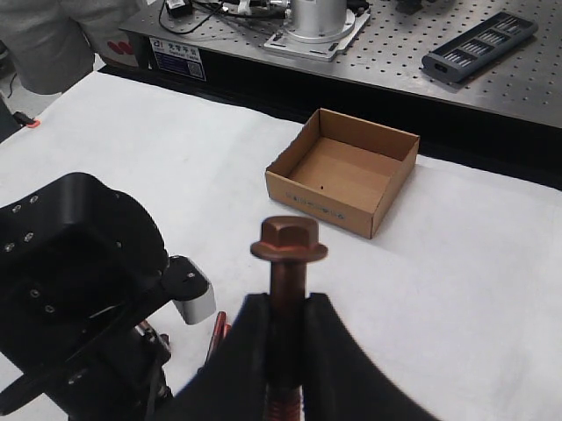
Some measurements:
[INFO] front-most of point (x=225, y=91), point (x=266, y=150): point (x=266, y=150)
[INFO] camera-to-point (x=503, y=177) distance: 0.565 m
[INFO] depth at point (x=101, y=123): 0.727 m
[INFO] camera-to-point (x=182, y=367) distance: 0.443 m
[INFO] depth at point (x=502, y=254): 0.493 m
[INFO] point (x=312, y=71) distance from lens: 0.676 m
[INFO] point (x=312, y=71) → point (x=101, y=123) length: 0.361 m
